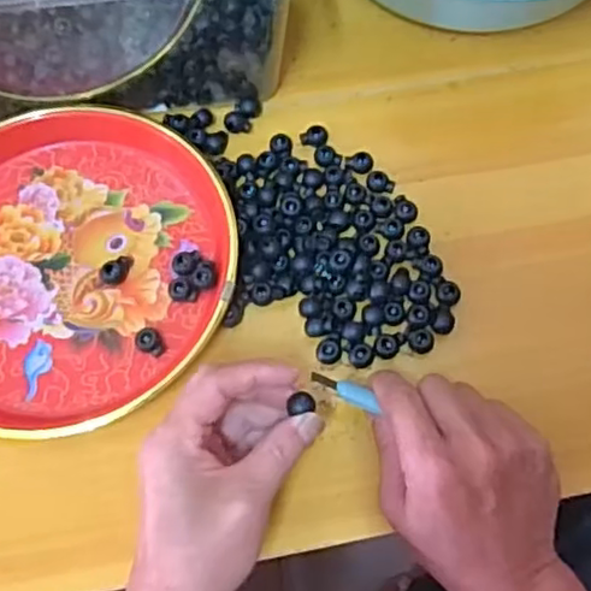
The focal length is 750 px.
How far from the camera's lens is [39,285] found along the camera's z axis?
48.8cm

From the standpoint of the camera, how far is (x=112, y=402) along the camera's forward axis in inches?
18.26

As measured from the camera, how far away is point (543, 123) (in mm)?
518

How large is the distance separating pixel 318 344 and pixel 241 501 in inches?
4.73

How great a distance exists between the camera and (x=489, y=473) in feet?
1.27

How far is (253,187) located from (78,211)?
11.8cm

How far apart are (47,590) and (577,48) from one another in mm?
498

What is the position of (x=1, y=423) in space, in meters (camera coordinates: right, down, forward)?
(-0.175, 0.075, 0.459)

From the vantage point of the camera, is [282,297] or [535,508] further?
[282,297]

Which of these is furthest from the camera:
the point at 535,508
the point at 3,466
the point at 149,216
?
the point at 149,216

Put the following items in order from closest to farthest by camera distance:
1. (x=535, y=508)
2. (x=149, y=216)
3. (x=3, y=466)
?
1. (x=535, y=508)
2. (x=3, y=466)
3. (x=149, y=216)

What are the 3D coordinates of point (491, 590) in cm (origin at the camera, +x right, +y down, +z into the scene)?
(9.9, 14.8, 39.0)

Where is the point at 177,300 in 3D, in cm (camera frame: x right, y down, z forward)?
(-7.4, 0.2, 47.6)

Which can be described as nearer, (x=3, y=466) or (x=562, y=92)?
(x=3, y=466)

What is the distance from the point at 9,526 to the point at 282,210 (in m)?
0.25

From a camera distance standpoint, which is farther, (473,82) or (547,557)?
(473,82)

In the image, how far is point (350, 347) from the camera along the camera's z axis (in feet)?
1.52

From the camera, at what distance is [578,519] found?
0.54 meters

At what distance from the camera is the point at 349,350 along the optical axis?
1.517ft

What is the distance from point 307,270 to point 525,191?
0.528ft

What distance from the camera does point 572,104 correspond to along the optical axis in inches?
20.48

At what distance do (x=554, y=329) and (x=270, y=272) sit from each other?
0.605ft

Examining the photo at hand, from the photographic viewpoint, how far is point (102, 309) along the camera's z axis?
48.1 centimetres
